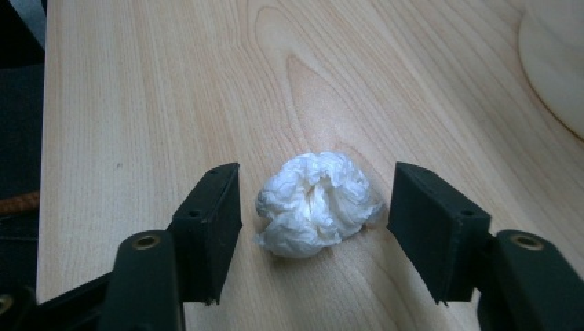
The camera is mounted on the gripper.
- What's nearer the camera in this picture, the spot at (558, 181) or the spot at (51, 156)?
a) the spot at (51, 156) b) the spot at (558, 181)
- b
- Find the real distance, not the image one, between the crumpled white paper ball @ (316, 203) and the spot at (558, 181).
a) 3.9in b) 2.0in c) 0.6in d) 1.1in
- a
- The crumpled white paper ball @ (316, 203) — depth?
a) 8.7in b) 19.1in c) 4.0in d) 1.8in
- c
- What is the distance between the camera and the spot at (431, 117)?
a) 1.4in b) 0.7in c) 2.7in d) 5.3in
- d
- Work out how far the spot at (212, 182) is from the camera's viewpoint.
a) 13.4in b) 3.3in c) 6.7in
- b
